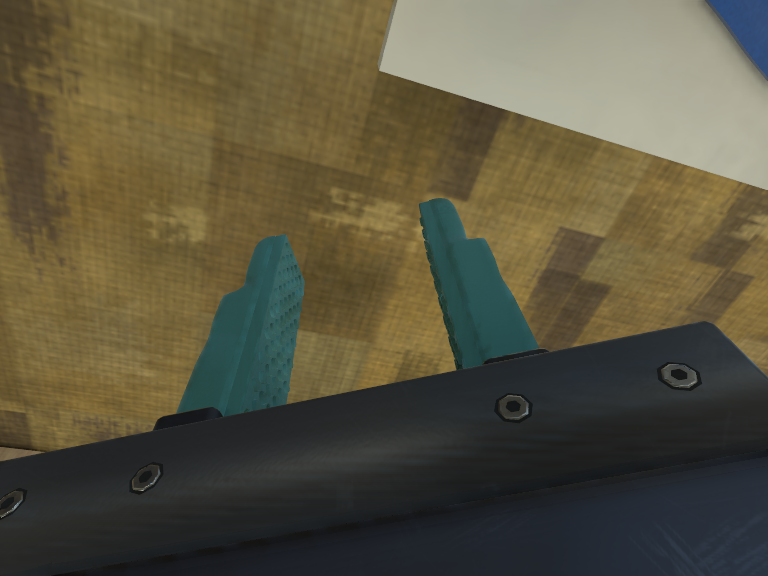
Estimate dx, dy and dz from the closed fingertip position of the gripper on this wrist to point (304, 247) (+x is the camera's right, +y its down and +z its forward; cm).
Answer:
(-20.1, -9.2, 106.3)

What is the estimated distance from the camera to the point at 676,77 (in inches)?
12.01

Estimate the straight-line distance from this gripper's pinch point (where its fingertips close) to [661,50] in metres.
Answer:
0.272

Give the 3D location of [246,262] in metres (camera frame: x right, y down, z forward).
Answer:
(-0.368, -0.068, 1.231)

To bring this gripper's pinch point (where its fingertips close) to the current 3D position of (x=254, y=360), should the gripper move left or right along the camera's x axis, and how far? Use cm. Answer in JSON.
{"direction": "left", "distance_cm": 2.0}

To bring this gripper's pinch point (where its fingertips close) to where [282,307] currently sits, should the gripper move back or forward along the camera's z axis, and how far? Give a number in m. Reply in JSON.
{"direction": "back", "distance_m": 0.026}

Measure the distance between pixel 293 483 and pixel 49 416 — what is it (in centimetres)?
187.5

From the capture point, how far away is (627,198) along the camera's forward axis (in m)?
1.183

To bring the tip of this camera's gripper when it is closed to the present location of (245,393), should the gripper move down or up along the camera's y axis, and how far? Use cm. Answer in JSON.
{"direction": "down", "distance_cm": 3.6}

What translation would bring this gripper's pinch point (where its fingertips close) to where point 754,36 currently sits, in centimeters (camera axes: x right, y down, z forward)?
(24.1, -14.3, 13.7)

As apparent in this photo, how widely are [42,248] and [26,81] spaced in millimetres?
415

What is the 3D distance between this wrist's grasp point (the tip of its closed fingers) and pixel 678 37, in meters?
0.279

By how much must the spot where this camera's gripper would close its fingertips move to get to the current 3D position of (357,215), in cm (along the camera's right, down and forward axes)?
(-5.9, -17.0, 101.8)

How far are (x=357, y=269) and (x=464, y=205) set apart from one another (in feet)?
1.091

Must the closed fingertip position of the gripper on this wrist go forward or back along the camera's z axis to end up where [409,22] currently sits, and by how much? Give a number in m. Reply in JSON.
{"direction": "forward", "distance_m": 0.127}

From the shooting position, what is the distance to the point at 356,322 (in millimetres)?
1367

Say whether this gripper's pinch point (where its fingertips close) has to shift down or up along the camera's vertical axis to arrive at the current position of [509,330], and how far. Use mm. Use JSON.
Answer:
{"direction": "down", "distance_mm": 23}

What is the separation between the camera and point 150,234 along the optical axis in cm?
116.9

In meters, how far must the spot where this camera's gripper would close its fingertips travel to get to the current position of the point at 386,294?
1.164

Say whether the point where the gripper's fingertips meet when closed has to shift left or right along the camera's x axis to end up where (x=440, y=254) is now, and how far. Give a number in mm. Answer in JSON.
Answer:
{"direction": "right", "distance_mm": 23}
